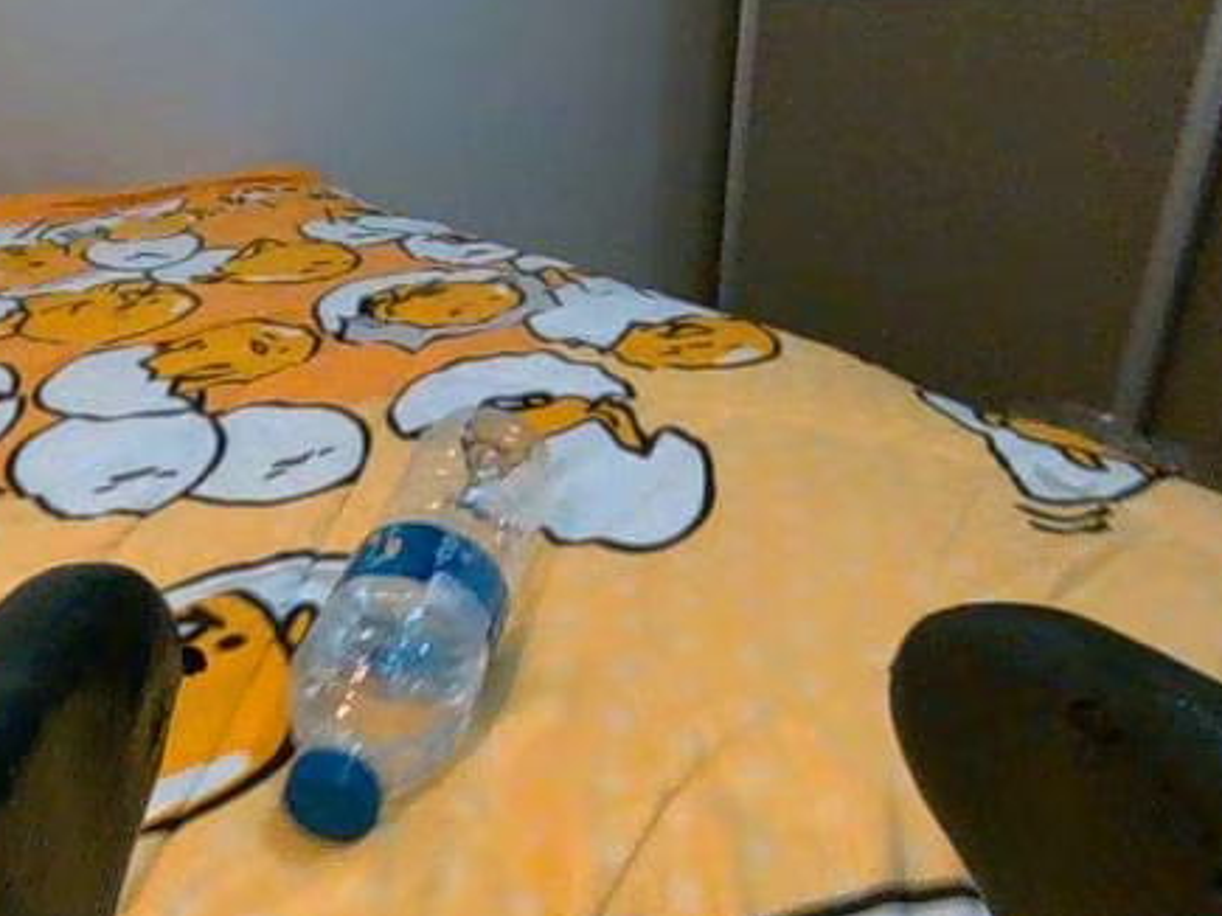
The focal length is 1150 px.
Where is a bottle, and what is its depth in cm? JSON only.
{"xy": [389, 667], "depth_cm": 37.3}
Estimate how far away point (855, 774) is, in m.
0.362
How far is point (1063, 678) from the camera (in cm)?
8.1
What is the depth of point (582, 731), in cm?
37.9
